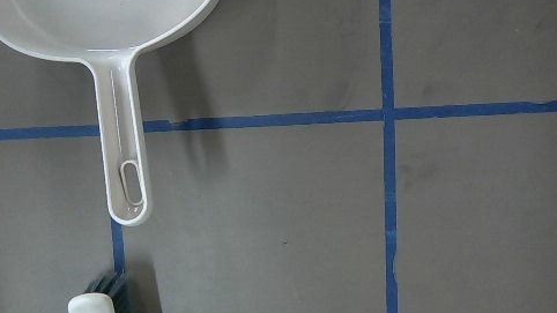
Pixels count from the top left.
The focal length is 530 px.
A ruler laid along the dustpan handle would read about 12.4 cm.
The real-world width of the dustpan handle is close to 3.0 cm.
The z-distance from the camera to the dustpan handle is 39.5 cm.
